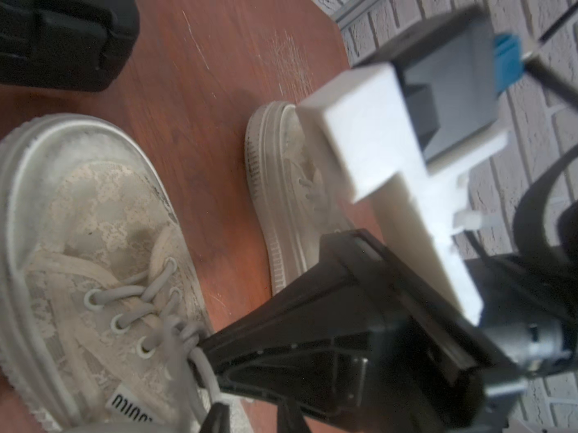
the shoe at pixel column 299, row 214 horizontal offset from tool tip - 41 millimeters right
